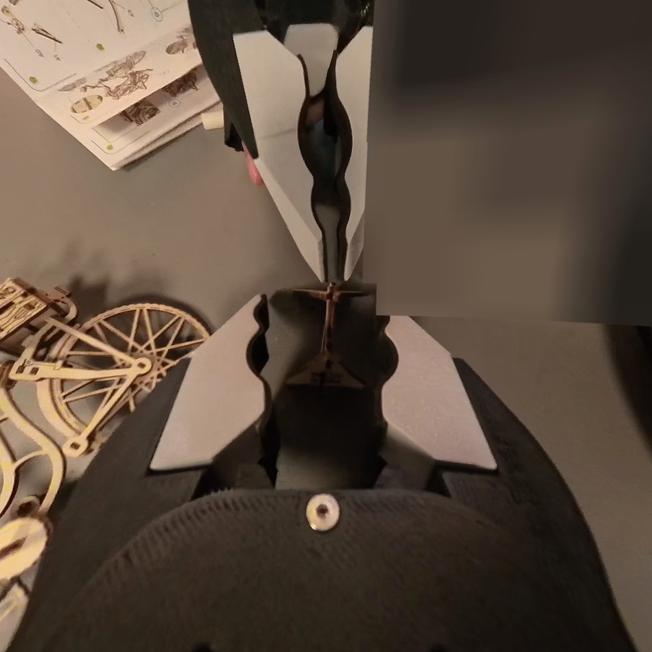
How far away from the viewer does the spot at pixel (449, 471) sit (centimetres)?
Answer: around 6.1 centimetres
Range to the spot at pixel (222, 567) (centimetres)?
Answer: around 4.3 centimetres
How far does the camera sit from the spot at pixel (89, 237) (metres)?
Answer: around 0.162 metres
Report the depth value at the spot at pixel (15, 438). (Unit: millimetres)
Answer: around 127 millimetres
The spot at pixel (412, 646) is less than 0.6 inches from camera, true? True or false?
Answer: false
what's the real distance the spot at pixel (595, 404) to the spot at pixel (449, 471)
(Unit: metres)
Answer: around 0.148 metres
